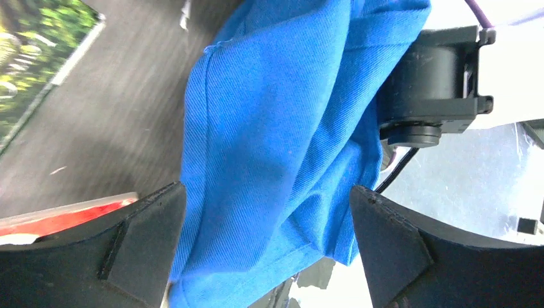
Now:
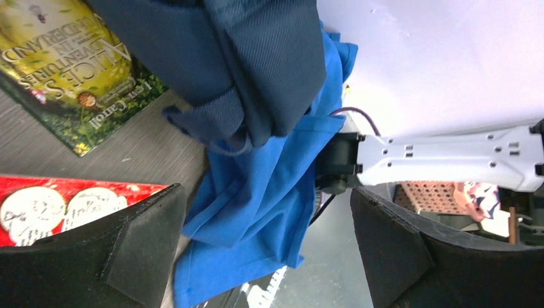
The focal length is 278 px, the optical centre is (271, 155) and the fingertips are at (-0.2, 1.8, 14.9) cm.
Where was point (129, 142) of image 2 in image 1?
[53, 144]
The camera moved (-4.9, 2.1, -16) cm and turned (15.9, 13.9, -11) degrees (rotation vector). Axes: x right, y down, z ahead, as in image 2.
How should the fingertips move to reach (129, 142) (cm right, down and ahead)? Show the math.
In image 1: (53, 144)
Lens distortion: small
With the camera's turn undone = (53, 144) rotated by (-15.9, -13.9, 11) degrees = (-86, 168)
Shift in x = -86 - 129 = -215 px
Pixels from centre = -86 - 271 = -357 px
Depth = (focal length × move right - pixels from centre × move ahead) / shift = (278 × (-4.9) - (-357) × (-16)) / (-215) = (-1362.2 - 5712) / (-215) = -7074.2 / (-215) = 32.9 cm
Right of the camera ≈ -17.0 cm
Down from the camera ≈ -1.6 cm
From the fingertips = (right, down, depth) - fingertips = (-17.0, -1.6, 32.9) - (-0.2, 1.8, 14.9) = (-16.8, -3.4, 18.0) cm
Between the fingers? no
